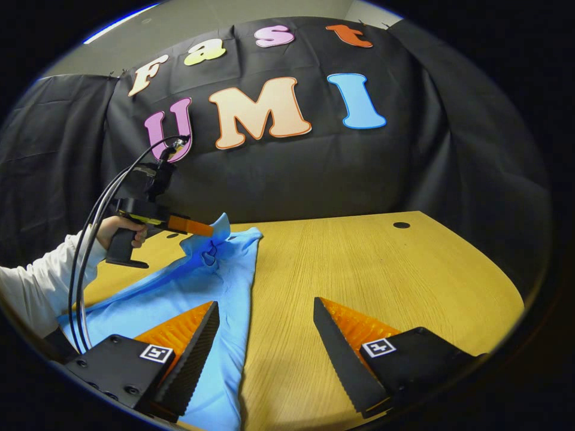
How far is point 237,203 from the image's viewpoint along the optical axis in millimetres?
751

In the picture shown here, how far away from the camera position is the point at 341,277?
337 millimetres

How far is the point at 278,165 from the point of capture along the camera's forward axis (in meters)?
0.682

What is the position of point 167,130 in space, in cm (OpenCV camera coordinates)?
(-51.6, -43.7, 64.7)

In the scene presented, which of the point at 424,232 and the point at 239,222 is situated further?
the point at 239,222

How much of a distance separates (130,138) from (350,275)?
3.714 ft

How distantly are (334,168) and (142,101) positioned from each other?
1.026 meters

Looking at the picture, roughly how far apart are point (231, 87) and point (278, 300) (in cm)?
86.0

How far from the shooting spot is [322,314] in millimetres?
123

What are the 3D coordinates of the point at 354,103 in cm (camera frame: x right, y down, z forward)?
(26.3, -47.2, 56.8)

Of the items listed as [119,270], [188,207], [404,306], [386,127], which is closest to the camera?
[404,306]

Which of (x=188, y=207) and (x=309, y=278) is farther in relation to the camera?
(x=188, y=207)

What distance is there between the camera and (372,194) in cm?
66.9

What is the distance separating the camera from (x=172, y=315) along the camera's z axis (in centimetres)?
24.4

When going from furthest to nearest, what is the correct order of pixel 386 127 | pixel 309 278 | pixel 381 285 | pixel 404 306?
pixel 386 127 > pixel 309 278 > pixel 381 285 > pixel 404 306

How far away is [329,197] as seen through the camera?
0.698 meters

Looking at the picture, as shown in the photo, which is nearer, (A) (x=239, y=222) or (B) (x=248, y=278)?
(B) (x=248, y=278)

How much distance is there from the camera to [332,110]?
595 millimetres

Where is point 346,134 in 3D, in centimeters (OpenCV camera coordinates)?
(22.0, -33.0, 61.3)

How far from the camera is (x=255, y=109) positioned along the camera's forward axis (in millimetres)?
629

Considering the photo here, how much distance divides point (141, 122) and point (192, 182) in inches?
19.69

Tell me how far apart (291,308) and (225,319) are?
10.5 centimetres

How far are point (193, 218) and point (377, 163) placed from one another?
0.811 metres
